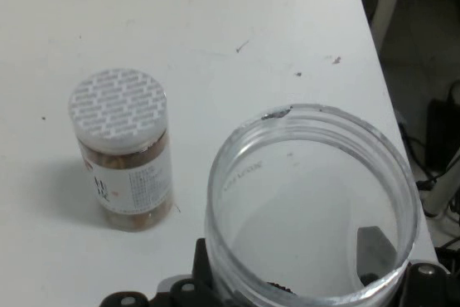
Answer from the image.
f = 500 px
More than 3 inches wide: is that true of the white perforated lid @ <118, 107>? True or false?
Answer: False.
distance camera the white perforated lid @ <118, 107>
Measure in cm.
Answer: 32.6 centimeters.
